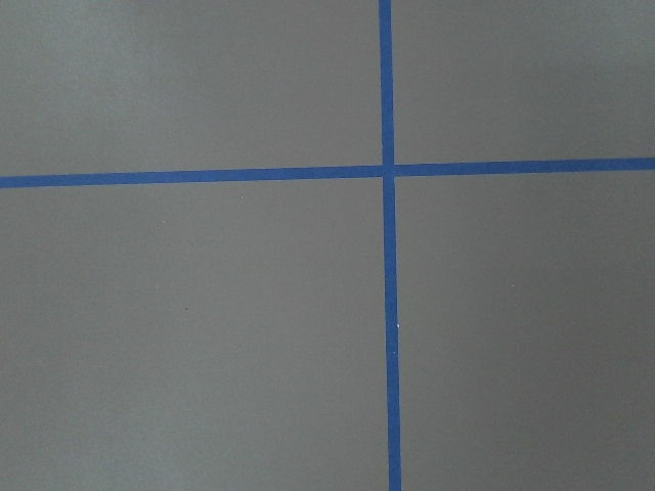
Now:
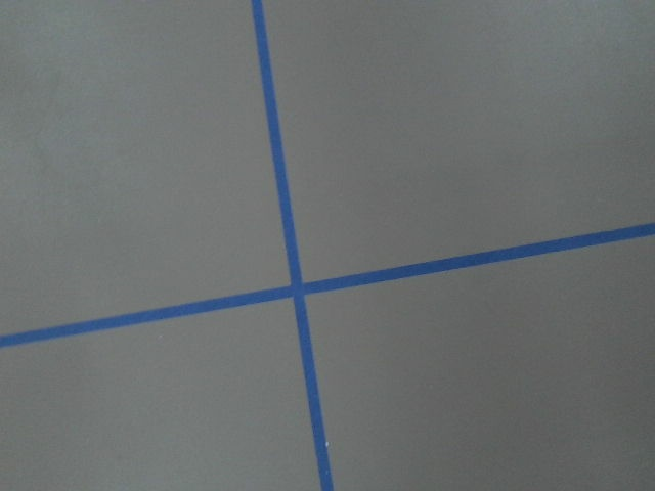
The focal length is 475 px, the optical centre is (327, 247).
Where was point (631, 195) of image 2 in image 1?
out of view
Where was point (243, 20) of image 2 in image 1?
out of view
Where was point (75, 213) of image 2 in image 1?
out of view
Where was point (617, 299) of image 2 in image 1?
out of view
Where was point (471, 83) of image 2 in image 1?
out of view
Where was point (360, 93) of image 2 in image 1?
out of view
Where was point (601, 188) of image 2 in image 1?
out of view
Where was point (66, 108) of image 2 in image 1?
out of view
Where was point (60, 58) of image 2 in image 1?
out of view
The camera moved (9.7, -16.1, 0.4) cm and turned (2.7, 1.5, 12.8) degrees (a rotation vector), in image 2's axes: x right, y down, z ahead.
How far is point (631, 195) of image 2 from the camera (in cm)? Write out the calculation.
Same point in image 1: out of view, so can't triangulate
Depth by eye ≈ 39.0 cm
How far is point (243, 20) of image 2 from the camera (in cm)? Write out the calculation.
Same point in image 1: out of view, so can't triangulate
Depth by eye ≈ 41.1 cm
